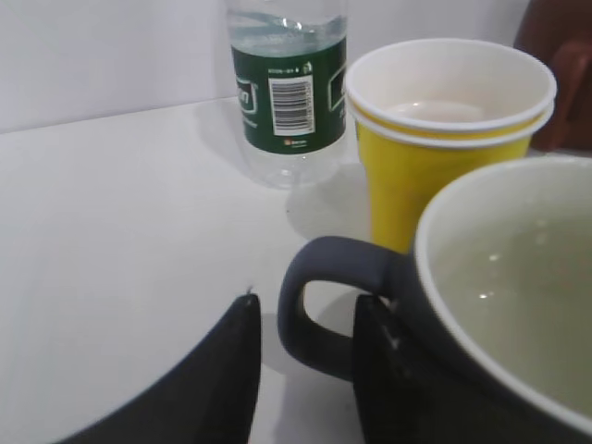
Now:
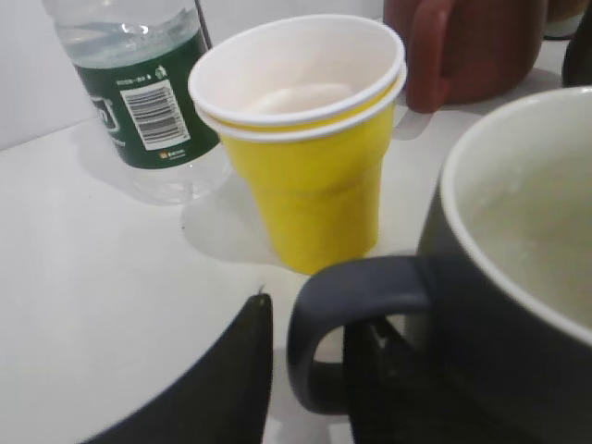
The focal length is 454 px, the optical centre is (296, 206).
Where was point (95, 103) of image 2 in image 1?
[241, 85]
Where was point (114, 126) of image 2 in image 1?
[252, 108]
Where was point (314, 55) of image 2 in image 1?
[454, 77]
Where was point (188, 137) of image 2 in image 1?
[313, 130]
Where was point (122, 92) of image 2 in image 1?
[270, 80]
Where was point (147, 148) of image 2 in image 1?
[275, 133]
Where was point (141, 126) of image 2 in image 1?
[276, 112]
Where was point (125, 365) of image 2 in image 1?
hidden
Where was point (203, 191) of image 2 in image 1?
[310, 182]
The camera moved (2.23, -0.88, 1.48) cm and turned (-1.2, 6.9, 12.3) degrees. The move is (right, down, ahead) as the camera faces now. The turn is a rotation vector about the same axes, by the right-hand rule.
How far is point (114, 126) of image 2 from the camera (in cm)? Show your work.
Match in image 1: (252, 108)
Lens distortion: small
Without the rotation = (252, 108) rotated by (1.2, -6.9, -12.3) degrees = (174, 114)
Parallax in x = 174 − 114 = 60 px
Pixels from centre = 174 − 296 = -122 px
Depth = (focal length × move right − pixels from centre × move ahead) / parallax = (454 × 2.23 − (-122) × 1.48) / 60 = (1012.42 − (-180.56)) / 60 = 1192.98 / 60 = 19.9 cm
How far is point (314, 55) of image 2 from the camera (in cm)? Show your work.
Match in image 1: (454, 77)
Lens distortion: small
Without the rotation = (454, 77) rotated by (1.2, -6.9, -12.3) degrees = (365, 46)
Parallax in x = 365 − 314 = 51 px
Pixels from centre = 365 − 296 = 69 px
Depth = (focal length × move right − pixels from centre × move ahead) / parallax = (454 × 2.23 − 69 × 1.48) / 51 = (1012.42 − 102.12) / 51 = 910.3 / 51 = 17.8 cm
